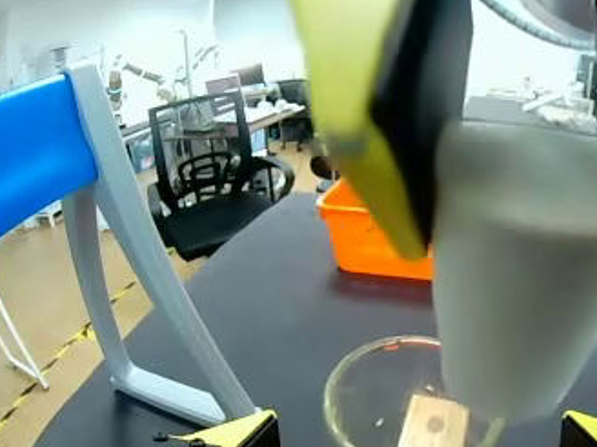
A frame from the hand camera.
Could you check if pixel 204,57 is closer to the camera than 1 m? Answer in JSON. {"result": false}
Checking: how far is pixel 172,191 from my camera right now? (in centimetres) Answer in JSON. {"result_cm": 157.7}
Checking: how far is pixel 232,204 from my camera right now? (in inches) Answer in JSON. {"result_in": 65.1}
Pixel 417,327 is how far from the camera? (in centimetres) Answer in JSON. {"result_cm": 34.9}
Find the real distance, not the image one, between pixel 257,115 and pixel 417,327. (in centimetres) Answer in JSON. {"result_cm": 198.1}
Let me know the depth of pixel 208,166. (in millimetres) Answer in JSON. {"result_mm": 1777}
